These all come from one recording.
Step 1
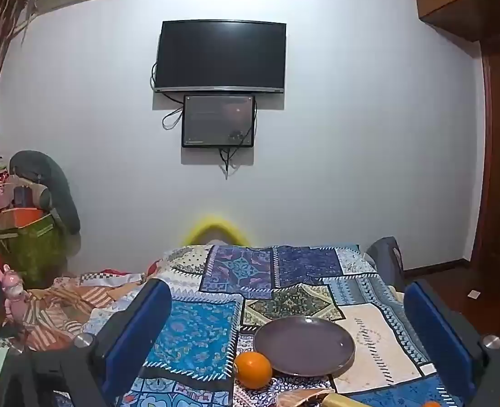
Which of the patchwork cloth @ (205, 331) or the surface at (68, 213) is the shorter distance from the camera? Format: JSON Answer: {"estimate": "patchwork cloth @ (205, 331)"}
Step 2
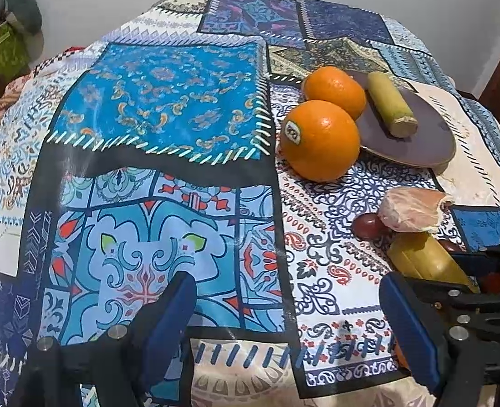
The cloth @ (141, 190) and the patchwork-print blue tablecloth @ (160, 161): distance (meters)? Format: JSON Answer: {"estimate_m": 0.04}
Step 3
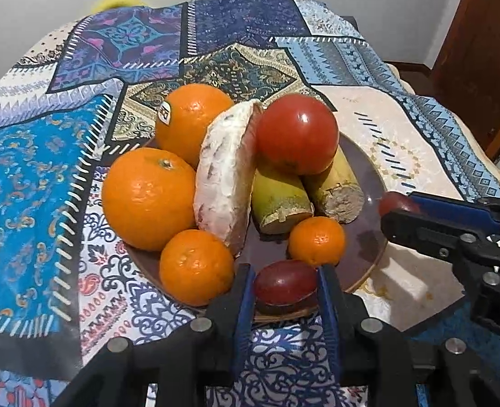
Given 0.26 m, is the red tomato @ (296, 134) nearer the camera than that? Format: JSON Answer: {"estimate": true}
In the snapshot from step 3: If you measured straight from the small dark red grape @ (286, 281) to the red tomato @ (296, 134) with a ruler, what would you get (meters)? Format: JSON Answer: {"estimate_m": 0.08}
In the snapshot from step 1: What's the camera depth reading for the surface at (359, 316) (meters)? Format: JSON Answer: {"estimate_m": 0.58}
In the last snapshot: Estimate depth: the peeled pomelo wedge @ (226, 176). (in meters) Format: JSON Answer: {"estimate_m": 0.14}
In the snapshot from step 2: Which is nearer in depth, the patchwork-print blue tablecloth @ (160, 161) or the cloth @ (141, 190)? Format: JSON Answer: {"estimate": "cloth"}
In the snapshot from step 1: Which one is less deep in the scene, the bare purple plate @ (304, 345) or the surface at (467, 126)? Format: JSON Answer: {"estimate": "bare purple plate @ (304, 345)"}
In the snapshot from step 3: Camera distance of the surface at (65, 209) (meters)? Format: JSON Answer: {"estimate_m": 0.18}
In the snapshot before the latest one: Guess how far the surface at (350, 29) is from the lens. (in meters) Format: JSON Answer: {"estimate_m": 0.47}
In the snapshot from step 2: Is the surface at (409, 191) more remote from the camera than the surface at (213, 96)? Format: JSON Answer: {"estimate": false}
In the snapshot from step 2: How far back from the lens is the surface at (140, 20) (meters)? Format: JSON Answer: {"estimate_m": 0.39}
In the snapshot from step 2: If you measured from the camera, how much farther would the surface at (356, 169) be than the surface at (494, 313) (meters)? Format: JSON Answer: {"estimate_m": 0.15}
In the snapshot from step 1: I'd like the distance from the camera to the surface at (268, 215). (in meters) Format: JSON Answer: {"estimate_m": 1.66}
